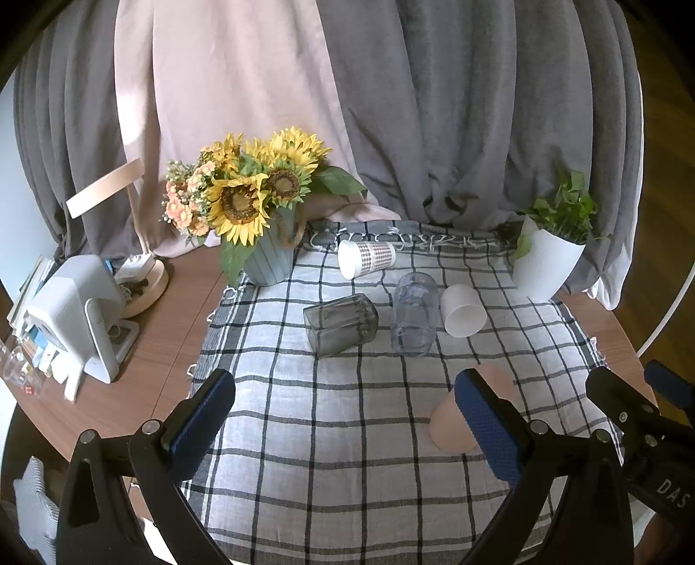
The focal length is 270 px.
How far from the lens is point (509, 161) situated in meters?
0.47

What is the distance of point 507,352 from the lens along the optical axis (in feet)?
1.21

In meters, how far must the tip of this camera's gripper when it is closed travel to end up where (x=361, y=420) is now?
0.21

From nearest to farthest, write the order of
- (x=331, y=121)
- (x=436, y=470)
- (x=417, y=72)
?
(x=436, y=470)
(x=417, y=72)
(x=331, y=121)

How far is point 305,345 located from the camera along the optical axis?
1.291 feet

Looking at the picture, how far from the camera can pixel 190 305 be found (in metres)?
0.47

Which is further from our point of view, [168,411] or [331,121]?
[331,121]

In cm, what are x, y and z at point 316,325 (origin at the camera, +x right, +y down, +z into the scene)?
(-3.6, 3.9, 34.4)

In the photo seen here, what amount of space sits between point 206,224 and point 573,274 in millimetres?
739

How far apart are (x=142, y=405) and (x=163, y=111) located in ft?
1.83

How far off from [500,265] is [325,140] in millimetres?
462

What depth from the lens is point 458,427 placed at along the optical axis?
24.1cm

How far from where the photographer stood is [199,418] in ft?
0.24

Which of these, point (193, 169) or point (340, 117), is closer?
point (193, 169)

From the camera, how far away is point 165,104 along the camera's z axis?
1.122ft

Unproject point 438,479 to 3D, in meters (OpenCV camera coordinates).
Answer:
(0.109, 0.212, 0.241)

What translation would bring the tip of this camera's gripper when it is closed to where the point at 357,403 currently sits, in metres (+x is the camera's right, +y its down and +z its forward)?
(0.017, 0.104, 0.192)

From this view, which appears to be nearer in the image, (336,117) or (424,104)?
(424,104)

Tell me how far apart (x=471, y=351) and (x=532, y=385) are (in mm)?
117

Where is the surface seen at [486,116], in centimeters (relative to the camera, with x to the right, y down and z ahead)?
(25.6, -32.1, 35.0)

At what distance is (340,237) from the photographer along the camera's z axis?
0.58 meters

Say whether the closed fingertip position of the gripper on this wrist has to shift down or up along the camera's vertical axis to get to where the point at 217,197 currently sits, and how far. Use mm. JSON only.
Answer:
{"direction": "up", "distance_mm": 161}

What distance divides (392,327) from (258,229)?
0.22 meters

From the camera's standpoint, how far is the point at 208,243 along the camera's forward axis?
24.51 inches

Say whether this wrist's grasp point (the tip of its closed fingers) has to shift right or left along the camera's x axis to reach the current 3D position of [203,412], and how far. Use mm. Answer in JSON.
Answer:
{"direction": "left", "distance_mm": 48}

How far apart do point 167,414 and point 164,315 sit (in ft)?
0.74

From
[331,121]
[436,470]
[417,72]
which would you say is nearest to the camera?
[436,470]
